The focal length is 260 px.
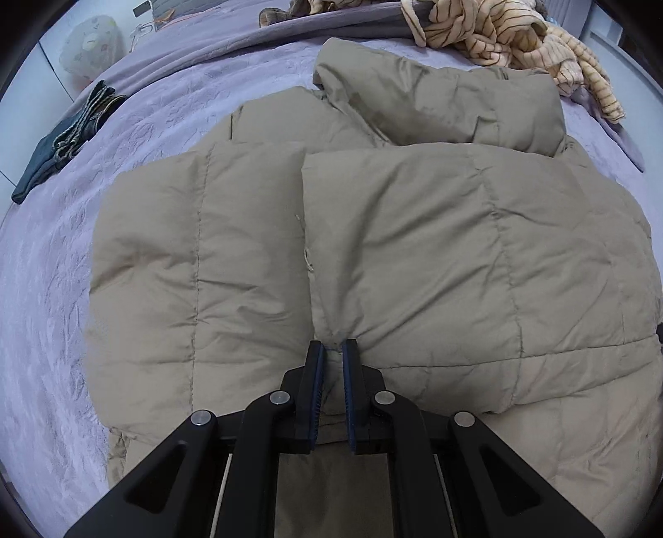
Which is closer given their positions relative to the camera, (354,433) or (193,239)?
(354,433)

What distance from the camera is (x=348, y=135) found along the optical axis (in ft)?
0.453

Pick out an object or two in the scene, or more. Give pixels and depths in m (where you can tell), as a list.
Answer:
- purple bedspread [49, 289]
- striped cream garment [517, 37]
- pale round fan [91, 45]
- beige puffer jacket [414, 231]: 0.102 m

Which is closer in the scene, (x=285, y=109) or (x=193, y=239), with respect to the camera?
(x=193, y=239)

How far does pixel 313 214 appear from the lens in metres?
0.109

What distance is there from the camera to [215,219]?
113 mm

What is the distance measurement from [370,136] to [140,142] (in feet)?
0.847

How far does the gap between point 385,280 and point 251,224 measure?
65mm

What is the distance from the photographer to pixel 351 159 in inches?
4.27

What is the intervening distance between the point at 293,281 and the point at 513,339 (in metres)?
0.098

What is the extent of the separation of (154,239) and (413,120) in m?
0.166

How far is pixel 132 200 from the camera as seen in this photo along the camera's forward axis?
115 millimetres

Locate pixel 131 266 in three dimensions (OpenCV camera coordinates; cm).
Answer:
(-11.8, -0.9, 11.5)

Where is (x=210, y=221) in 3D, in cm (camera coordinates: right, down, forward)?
(-6.0, -3.0, 11.3)

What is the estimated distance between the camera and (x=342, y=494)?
0.084 m

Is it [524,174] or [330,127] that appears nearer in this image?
[524,174]

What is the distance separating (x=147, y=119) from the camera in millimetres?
211

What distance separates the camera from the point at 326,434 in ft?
0.321
